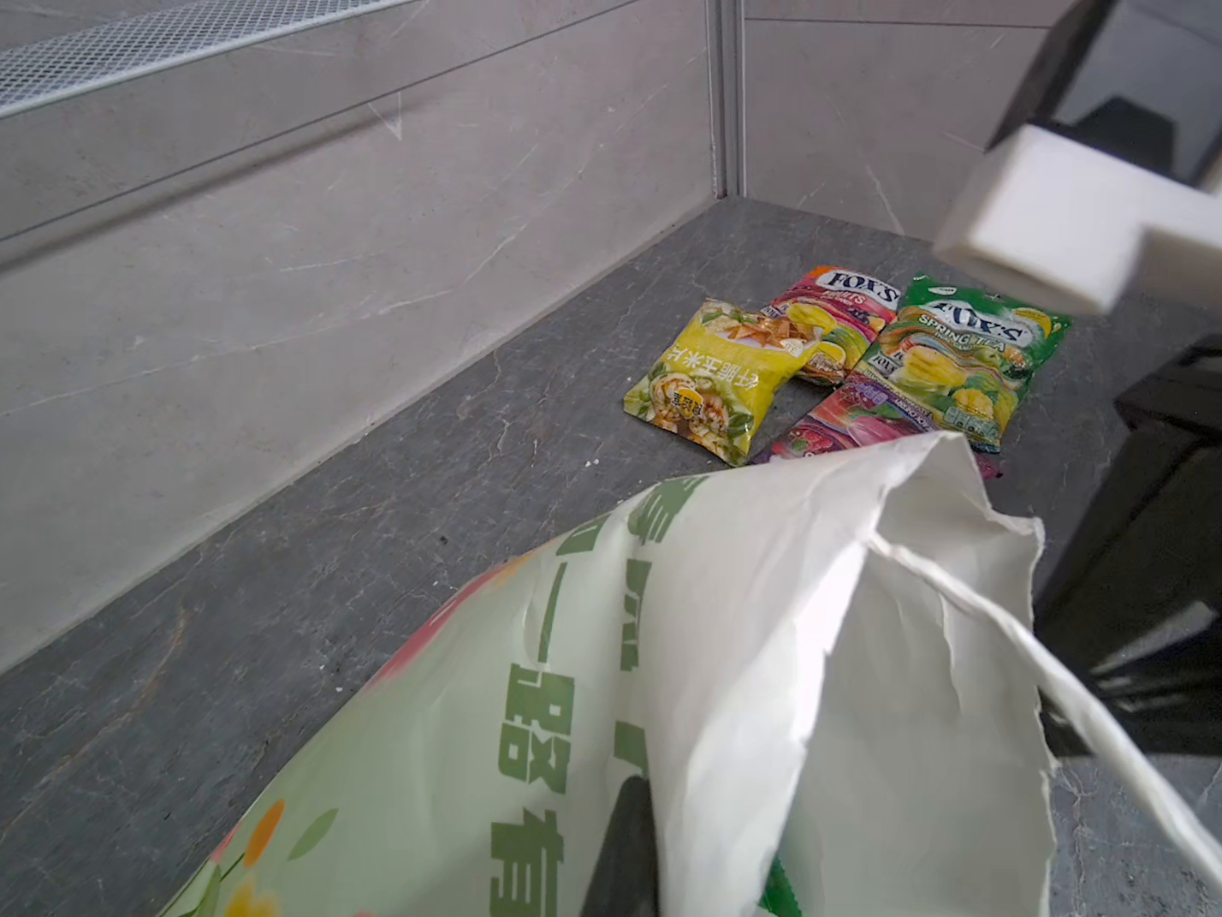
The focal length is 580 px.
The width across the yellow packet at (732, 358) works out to 4 in.
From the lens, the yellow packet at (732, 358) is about 19 in away.
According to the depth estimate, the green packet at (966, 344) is 19 in from the camera.
